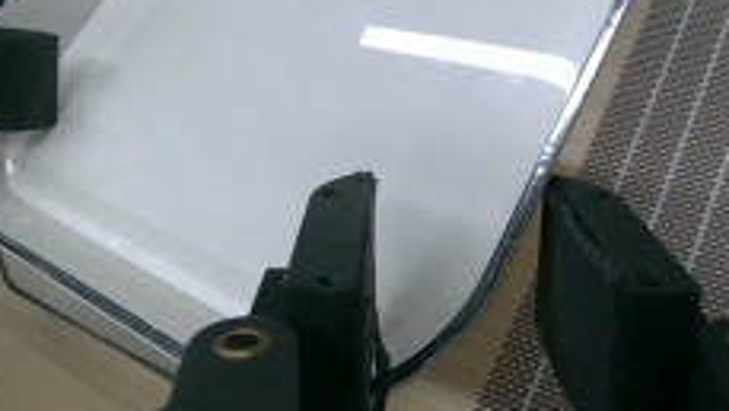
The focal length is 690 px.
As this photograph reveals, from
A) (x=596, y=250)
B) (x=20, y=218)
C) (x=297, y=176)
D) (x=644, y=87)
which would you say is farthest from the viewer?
(x=644, y=87)

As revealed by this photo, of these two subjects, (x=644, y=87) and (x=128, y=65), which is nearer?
(x=128, y=65)

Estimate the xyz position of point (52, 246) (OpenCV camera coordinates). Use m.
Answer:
(-0.068, 0.009, 0.154)

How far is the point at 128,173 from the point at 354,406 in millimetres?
107

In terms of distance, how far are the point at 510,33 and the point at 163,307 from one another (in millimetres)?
80

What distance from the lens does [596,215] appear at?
86 millimetres

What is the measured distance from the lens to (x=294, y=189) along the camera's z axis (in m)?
0.134

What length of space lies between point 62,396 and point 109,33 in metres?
0.125

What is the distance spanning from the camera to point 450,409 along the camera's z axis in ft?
0.602

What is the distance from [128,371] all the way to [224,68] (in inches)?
4.59

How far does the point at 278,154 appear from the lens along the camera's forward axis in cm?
14.3

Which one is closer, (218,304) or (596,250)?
(596,250)

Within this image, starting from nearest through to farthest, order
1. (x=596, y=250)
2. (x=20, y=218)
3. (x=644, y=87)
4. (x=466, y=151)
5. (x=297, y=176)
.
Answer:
(x=596, y=250) → (x=466, y=151) → (x=297, y=176) → (x=20, y=218) → (x=644, y=87)

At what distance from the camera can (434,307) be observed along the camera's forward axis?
9.9 centimetres

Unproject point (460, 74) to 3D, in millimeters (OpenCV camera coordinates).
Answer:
(17, -24, 124)

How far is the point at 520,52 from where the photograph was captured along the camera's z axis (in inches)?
4.72

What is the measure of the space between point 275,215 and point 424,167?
0.033m

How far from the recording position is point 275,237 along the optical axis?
0.128 m

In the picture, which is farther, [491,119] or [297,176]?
[297,176]

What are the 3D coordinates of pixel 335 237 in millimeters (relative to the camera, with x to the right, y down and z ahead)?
(-3, 4, 81)

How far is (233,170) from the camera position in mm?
148

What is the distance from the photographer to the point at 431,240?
10.5cm

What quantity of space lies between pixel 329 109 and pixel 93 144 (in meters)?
0.065
